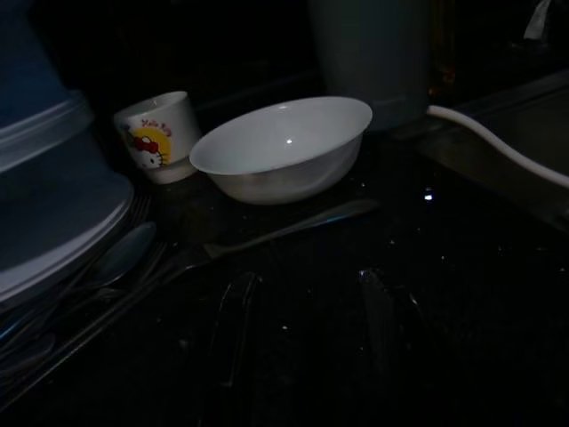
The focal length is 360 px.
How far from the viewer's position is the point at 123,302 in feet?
0.789

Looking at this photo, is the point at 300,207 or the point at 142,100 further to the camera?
the point at 142,100

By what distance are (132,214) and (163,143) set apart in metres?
0.086

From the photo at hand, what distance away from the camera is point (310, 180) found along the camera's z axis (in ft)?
0.905

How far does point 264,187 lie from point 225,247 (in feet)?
0.178

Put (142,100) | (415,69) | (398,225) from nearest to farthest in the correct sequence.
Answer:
(398,225)
(415,69)
(142,100)

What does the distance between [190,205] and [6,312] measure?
164mm

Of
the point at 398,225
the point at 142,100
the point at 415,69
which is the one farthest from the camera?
the point at 142,100

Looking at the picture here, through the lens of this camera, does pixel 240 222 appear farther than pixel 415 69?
No

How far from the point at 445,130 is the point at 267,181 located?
26.6cm

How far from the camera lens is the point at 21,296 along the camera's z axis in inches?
10.68

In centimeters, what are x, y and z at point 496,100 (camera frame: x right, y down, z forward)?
(25.2, -13.5, 43.1)

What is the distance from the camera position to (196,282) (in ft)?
0.805

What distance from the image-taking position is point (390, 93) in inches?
14.59

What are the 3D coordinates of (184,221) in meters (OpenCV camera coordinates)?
(-0.094, 0.007, 0.324)

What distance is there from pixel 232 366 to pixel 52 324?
236mm

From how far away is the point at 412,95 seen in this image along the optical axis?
38.1cm

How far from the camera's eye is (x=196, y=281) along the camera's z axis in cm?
24.6

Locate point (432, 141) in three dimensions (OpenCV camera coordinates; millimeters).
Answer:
(167, -82, 414)

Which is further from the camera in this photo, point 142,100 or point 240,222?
point 142,100

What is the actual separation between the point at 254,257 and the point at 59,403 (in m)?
0.137

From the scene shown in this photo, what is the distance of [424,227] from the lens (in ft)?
0.792

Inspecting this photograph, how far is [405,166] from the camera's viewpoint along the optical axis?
1.042 ft
